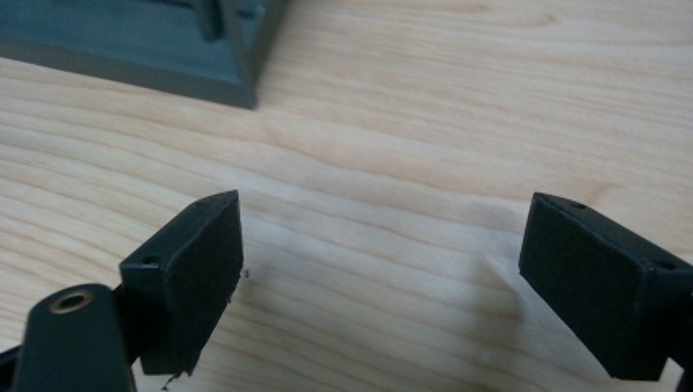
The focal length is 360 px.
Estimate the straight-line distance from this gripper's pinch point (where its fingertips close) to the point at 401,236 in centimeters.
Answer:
1.0

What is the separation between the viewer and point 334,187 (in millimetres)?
122

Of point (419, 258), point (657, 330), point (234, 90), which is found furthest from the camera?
point (234, 90)

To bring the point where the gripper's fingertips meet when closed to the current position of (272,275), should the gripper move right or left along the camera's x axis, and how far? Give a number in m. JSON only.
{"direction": "left", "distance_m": 0.031}

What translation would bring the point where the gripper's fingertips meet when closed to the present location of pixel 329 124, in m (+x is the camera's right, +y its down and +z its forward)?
(-0.015, -0.036, 0.024)

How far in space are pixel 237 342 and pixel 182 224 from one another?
0.136ft

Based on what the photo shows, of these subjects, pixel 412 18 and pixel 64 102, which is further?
pixel 412 18

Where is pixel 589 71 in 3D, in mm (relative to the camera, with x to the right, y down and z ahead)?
(107, -55, 154)

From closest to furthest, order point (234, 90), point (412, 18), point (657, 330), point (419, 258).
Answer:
point (657, 330) < point (419, 258) < point (234, 90) < point (412, 18)

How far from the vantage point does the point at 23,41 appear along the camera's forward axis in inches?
5.56

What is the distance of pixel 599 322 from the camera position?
6.9 cm

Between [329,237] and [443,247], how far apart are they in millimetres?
36

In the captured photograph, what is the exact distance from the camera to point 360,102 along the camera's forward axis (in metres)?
0.143

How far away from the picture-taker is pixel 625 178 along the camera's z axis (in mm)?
126

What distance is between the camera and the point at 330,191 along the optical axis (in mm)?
122

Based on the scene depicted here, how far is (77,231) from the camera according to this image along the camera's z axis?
0.371 feet

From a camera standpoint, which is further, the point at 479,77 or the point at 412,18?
the point at 412,18

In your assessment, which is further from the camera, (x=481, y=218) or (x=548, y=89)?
(x=548, y=89)

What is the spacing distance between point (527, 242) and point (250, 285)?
0.077 metres

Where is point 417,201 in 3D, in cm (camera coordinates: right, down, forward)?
(2.5, 0.2, 12.0)

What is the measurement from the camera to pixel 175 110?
139 millimetres

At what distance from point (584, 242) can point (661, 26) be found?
172mm

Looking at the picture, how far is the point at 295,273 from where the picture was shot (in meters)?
0.107

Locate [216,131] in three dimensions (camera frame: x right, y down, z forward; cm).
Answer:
(-4.9, -2.5, 13.4)

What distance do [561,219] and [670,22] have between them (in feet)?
0.567

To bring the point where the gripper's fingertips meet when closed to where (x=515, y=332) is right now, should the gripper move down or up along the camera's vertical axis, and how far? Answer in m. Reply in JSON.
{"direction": "down", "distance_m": 0.030}

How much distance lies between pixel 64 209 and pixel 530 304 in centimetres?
15.1
